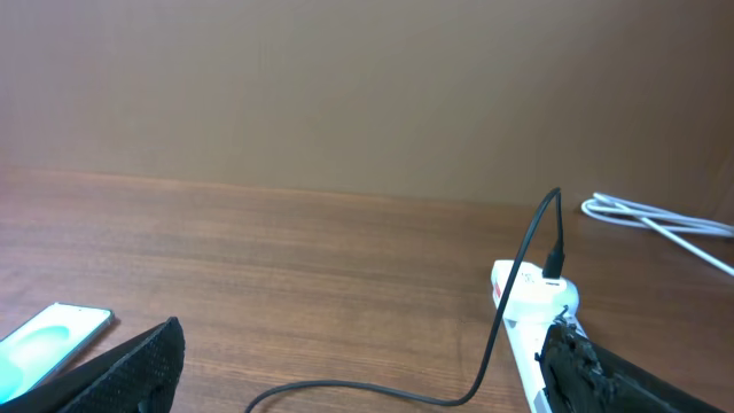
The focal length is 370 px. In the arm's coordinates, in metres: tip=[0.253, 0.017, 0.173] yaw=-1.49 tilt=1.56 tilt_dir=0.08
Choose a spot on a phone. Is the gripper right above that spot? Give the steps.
Phone: pixel (46, 345)
Where the gripper would land: below the image
Gap right in the image ≈ -0.257 m
Gap up in the image ≈ 0.157 m
Image right, in the arm's axes = (cos(yaw), sin(yaw)) = (cos(-1.49), sin(-1.49)) = (0.081, -0.997)
Image up, in the arm's axes = (-sin(yaw), cos(yaw)) = (0.997, 0.081)
Move = gap right * image right + gap up * image up = -0.257 * (0.081, -0.997) + 0.157 * (0.997, 0.081) = (0.136, 0.269) m
Target = tip + move = (0.253, 0.017) + (0.136, 0.269) = (0.389, 0.286) m
Length of the move = sqrt(0.136^2 + 0.269^2) = 0.301 m
Lined up (within 0.02 m)? 0.301 >= 0.02, so no
